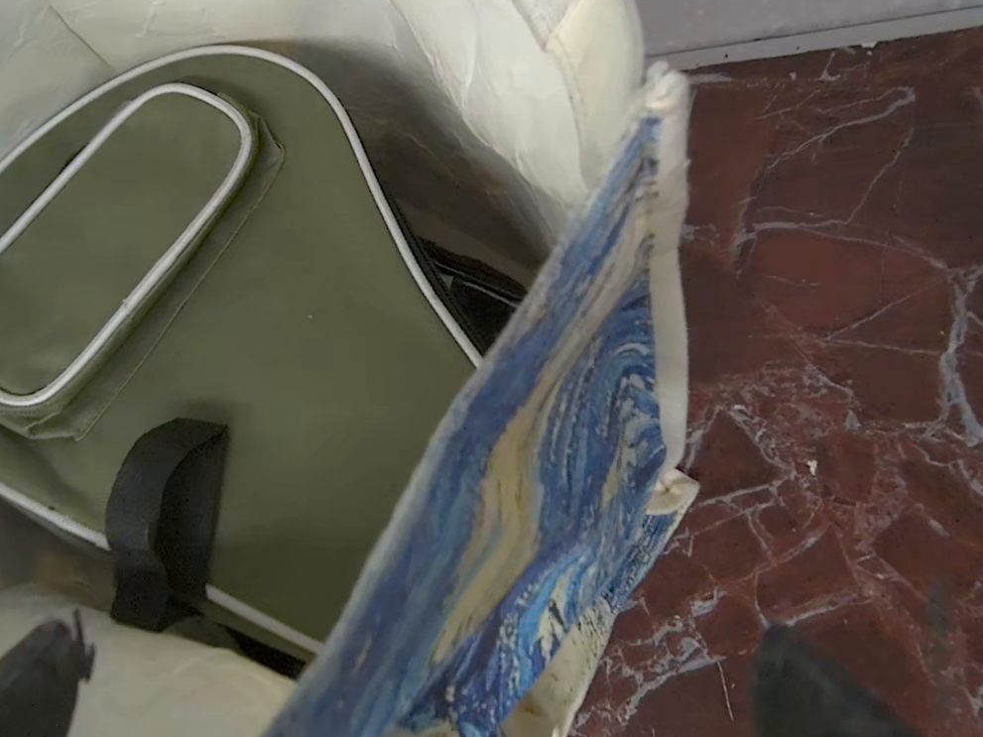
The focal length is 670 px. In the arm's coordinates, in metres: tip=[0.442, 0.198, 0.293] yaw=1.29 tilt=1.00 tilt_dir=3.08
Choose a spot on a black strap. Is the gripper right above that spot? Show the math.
Black strap: at (162, 528)
Going straight down, the gripper lands at: (547, 658)
Gap right in the image ≈ -0.118 m
Gap up in the image ≈ 0.035 m
Image right, in the arm's axes = (cos(yaw), sin(yaw)) = (cos(1.29), sin(1.29)) = (0.277, 0.961)
Image up, in the arm's axes = (-sin(yaw), cos(yaw)) = (-0.961, 0.277)
Move = gap right × image right + gap up × image up = -0.118 × (0.277, 0.961) + 0.035 × (-0.961, 0.277) = (-0.066, -0.104) m
Target = tip + move = (0.442, 0.198) + (-0.066, -0.104) = (0.376, 0.094) m
Length of the move = √((-0.066)² + (-0.104)²) = 0.123 m
Lined up (within 0.02 m)? 0.123 ≥ 0.02, so no
